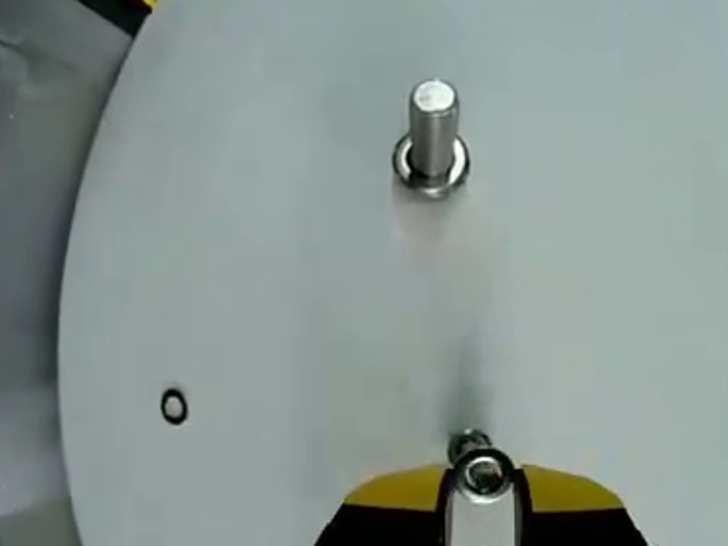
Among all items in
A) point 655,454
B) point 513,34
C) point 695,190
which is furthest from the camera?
point 513,34

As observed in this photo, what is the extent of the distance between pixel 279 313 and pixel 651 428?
18.9 cm

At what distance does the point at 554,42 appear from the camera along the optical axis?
21.3 cm

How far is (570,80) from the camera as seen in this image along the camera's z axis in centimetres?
20.5

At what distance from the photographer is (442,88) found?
0.461 ft

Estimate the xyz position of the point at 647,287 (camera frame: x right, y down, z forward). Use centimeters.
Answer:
(13.8, 0.7, 17.3)

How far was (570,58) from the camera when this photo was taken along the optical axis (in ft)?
0.69

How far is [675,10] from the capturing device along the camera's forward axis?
0.21 meters

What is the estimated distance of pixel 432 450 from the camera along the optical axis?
0.17m

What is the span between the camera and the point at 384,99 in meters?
0.22

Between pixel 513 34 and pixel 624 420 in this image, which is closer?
pixel 624 420

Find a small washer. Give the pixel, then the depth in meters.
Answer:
(483,473), 0.111 meters

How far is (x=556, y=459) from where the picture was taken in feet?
0.53

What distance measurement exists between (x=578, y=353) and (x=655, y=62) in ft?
0.67

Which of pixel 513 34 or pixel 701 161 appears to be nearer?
pixel 701 161

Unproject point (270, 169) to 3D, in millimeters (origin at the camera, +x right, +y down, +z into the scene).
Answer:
(-52, -54, 217)

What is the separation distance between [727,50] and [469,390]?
0.32 m

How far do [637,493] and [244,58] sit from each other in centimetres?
33.7
